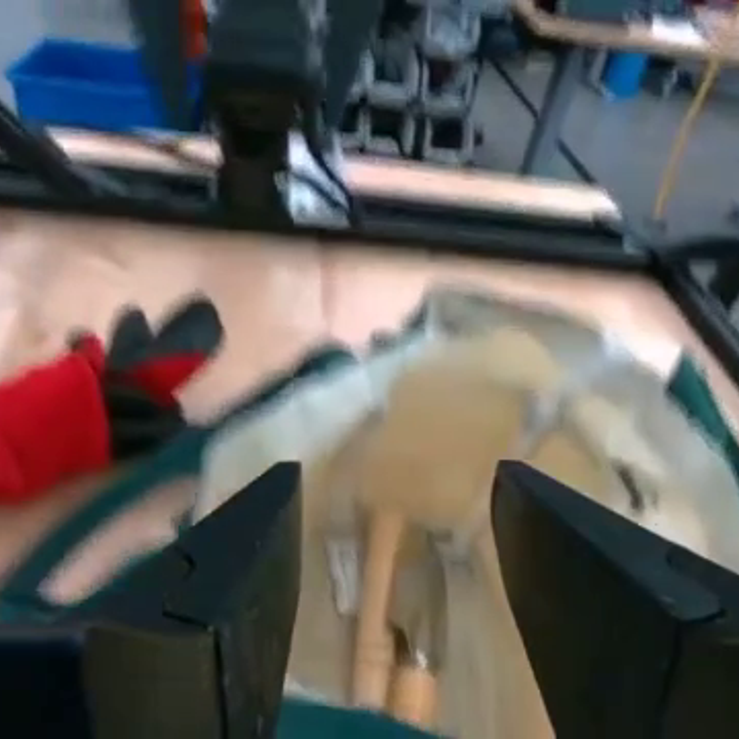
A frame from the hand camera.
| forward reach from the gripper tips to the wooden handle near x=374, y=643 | 10.2 centimetres |
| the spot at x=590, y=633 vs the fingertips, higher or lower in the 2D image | lower |
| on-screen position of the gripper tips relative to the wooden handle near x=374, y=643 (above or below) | above |
